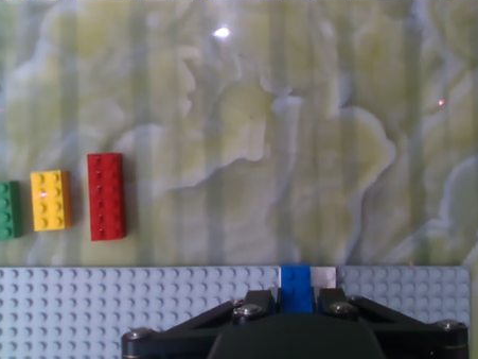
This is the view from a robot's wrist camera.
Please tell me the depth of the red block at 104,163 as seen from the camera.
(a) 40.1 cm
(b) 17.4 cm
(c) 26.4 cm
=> c
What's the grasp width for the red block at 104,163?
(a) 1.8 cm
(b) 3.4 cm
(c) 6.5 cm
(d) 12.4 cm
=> a
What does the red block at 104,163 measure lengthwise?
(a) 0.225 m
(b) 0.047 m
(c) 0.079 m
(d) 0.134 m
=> b
